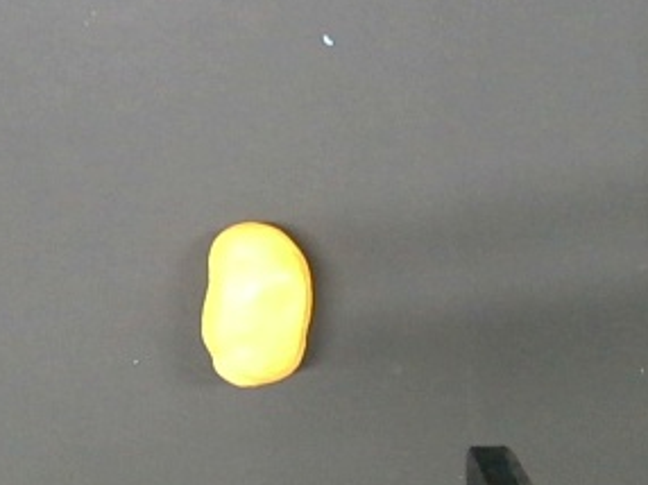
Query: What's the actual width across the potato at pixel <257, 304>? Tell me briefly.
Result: Something like 0.062 metres.
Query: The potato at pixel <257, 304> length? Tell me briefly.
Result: Best guess, 0.094 metres.
